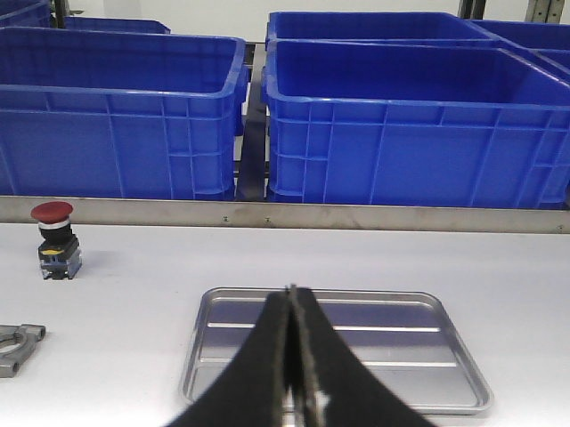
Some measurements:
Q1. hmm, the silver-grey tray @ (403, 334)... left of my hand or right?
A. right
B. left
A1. A

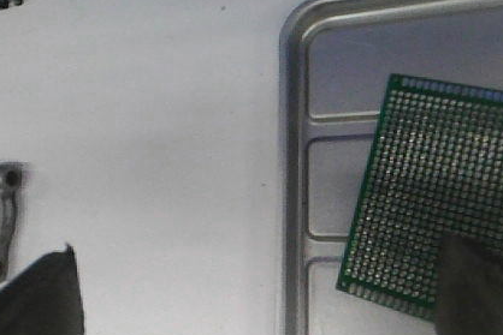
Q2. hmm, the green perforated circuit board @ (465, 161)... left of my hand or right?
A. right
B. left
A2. A

